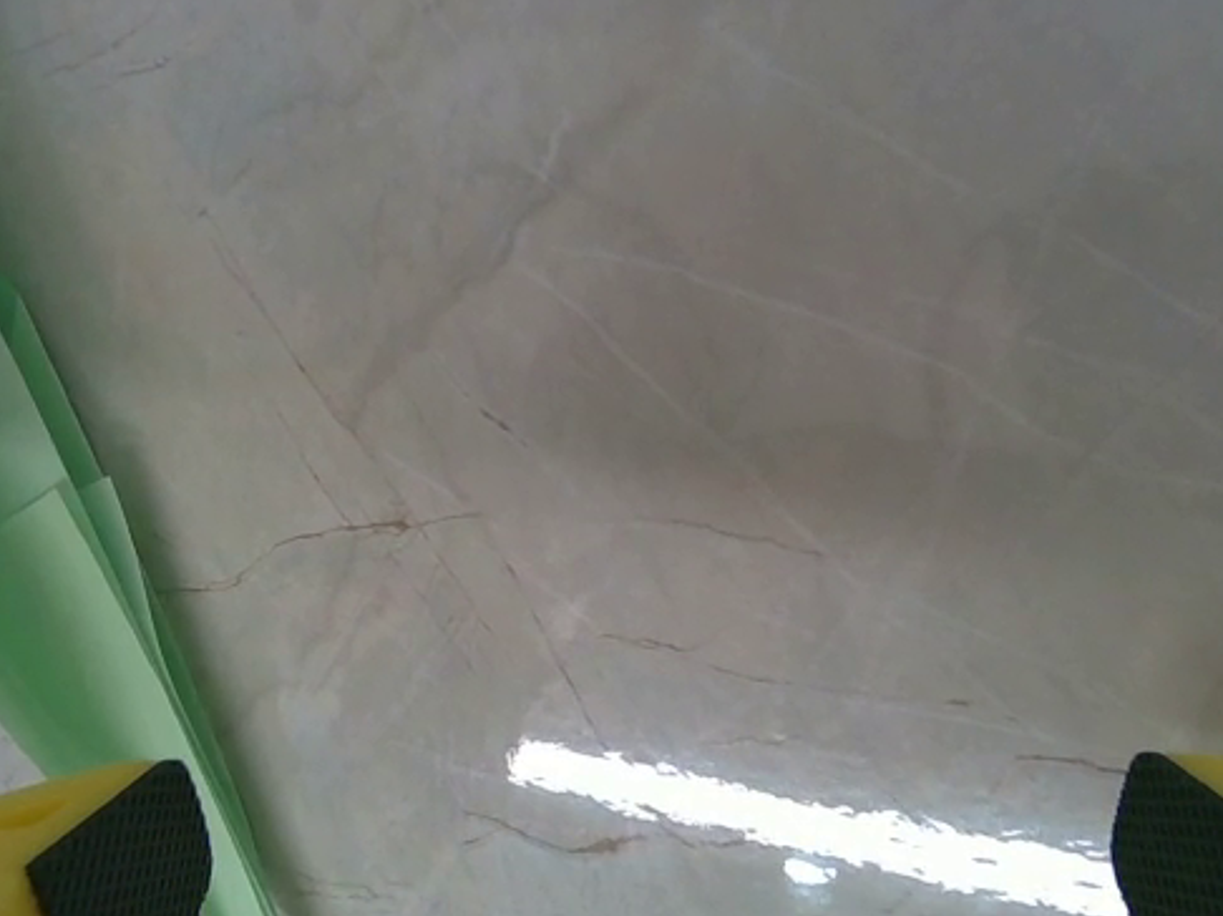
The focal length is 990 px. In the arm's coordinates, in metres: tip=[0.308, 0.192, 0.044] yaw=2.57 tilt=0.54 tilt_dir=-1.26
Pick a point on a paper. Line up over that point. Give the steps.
Paper: pixel (26, 585)
Going straight down, the gripper lands at: (770, 685)
Offset right in the picture ≈ -0.125 m
Offset up in the picture ≈ 0.003 m
Picture right, in the arm's axes = (cos(yaw), sin(yaw)) = (cos(2.57), sin(2.57)) = (-0.841, 0.541)
Picture up, in the arm's axes = (-sin(yaw), cos(yaw)) = (-0.541, -0.841)
Move = offset right · picture right + offset up · picture up = -0.125 · (-0.841, 0.541) + 0.003 · (-0.541, -0.841) = (0.104, -0.070) m
Target = tip + move = (0.308, 0.192) + (0.104, -0.070) = (0.412, 0.122) m
Length of the move = √(0.104² + (-0.070)²) = 0.125 m
Already lined up (within 0.02 m)? 0.125 ≥ 0.02, so no
